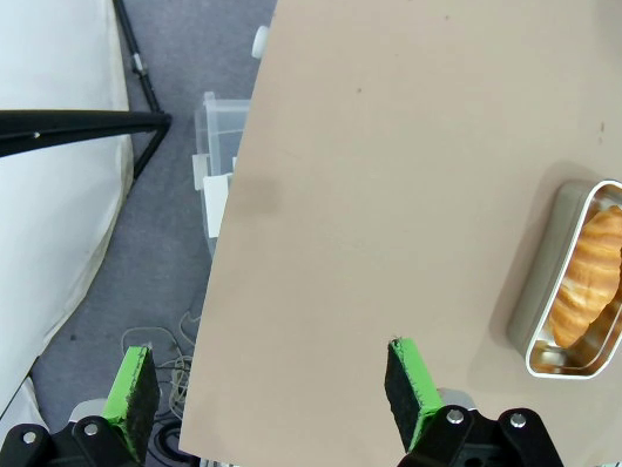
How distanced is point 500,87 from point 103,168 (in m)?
0.897

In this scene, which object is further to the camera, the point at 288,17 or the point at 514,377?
the point at 514,377

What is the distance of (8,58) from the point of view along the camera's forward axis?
0.528 m

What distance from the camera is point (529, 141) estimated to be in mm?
334

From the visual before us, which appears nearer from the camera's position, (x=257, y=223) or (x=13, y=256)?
(x=257, y=223)

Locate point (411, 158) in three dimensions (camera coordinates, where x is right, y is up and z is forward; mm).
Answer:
(80, 59, 330)

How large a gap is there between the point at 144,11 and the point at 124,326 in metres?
0.919

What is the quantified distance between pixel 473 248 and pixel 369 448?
0.233m

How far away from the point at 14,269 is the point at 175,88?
0.621 m

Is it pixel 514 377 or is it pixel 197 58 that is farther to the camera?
pixel 197 58

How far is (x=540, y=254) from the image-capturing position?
35.8cm

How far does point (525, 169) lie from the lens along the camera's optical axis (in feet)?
1.118

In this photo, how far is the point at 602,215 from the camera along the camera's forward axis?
33.6 cm

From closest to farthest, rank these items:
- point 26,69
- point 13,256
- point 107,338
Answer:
1. point 26,69
2. point 13,256
3. point 107,338

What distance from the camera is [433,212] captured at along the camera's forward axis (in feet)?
1.127

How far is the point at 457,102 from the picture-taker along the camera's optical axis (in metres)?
0.321

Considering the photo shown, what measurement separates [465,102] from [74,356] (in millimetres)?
1350

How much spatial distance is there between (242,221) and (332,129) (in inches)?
3.93

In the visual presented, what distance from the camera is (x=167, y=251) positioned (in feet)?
3.777

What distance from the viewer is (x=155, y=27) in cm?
98.6

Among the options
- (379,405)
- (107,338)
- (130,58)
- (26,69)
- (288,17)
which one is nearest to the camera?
(288,17)

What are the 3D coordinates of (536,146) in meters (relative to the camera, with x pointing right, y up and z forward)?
(0.200, 0.077, 0.336)

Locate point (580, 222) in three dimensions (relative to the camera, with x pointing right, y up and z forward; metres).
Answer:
(0.219, 0.010, 0.299)
